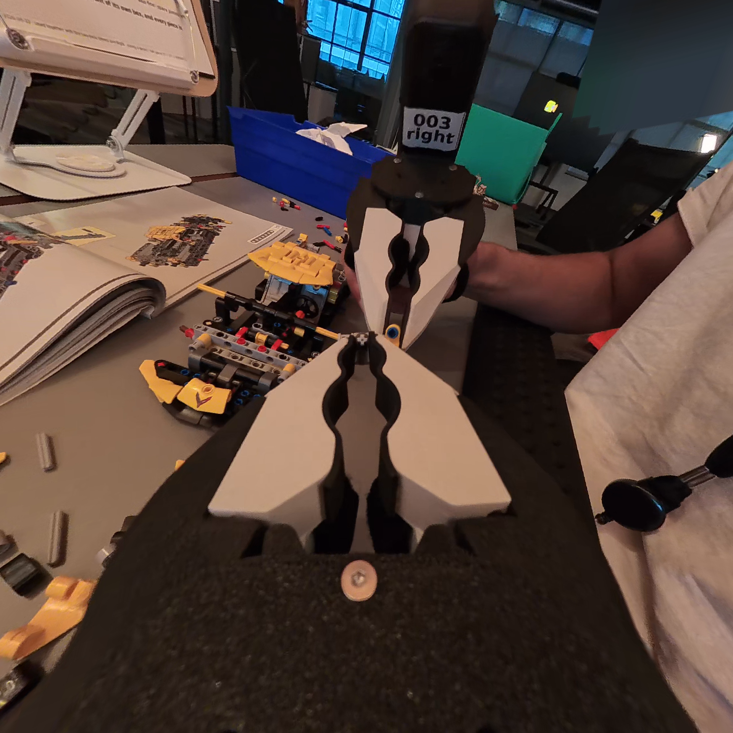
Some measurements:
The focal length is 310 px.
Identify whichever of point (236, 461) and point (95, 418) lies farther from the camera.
point (95, 418)
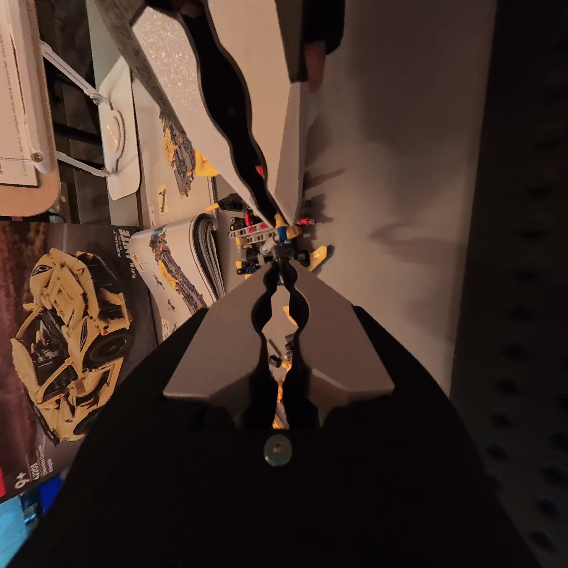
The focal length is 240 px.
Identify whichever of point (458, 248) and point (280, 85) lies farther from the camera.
point (458, 248)
